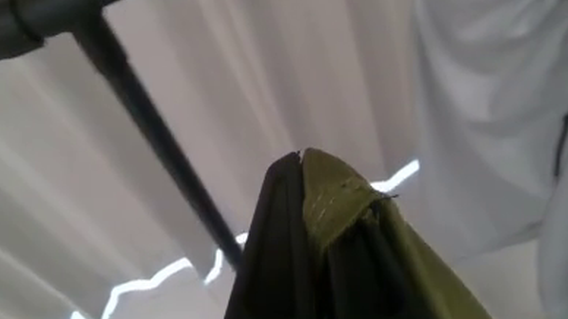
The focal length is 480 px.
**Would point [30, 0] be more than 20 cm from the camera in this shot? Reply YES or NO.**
YES

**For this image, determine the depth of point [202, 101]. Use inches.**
45.8 in

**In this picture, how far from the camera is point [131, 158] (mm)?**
1174 mm

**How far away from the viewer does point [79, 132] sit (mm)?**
1056 mm

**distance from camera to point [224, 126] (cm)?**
124.0 cm

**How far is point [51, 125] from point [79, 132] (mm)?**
60 mm

